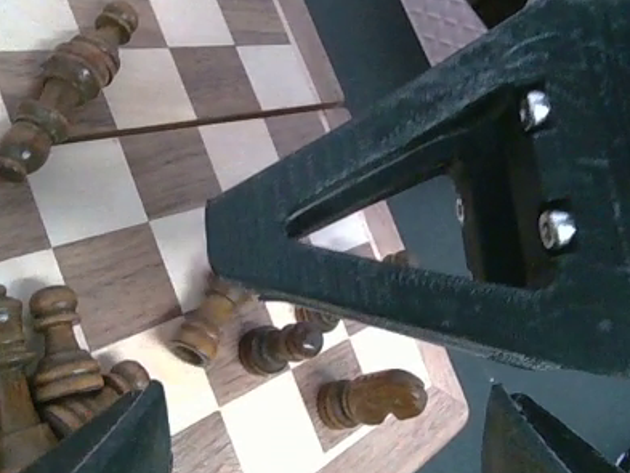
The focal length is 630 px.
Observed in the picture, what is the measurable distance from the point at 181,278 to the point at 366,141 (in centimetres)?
9.8

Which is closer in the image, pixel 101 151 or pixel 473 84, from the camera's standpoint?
pixel 473 84

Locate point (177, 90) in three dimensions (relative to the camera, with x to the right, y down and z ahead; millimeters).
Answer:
(-47, -50, 212)

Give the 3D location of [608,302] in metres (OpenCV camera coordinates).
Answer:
(0.045, 0.010, 0.096)

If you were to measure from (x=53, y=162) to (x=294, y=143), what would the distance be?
94mm

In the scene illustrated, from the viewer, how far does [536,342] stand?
0.327 feet

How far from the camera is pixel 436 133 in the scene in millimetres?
115

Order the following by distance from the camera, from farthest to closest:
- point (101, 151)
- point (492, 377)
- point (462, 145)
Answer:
point (492, 377)
point (101, 151)
point (462, 145)

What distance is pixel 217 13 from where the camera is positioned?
235mm

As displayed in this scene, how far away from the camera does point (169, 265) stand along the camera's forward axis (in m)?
0.191

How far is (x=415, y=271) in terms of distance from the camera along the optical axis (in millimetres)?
109

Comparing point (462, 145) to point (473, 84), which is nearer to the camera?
point (473, 84)

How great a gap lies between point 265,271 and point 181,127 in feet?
0.366

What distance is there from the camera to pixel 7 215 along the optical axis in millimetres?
163

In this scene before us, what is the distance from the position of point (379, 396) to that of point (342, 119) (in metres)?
0.122

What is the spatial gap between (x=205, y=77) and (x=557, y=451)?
184 mm

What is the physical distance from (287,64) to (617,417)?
31.5cm

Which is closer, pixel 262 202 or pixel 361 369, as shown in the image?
pixel 262 202

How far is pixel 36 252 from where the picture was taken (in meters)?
0.166

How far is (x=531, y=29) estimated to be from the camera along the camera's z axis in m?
0.106

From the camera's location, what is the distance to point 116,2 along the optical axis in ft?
0.627

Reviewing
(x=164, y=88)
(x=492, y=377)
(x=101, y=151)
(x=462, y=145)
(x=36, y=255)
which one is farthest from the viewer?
(x=492, y=377)

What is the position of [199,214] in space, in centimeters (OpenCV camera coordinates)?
(-3.7, -0.7, 20.4)
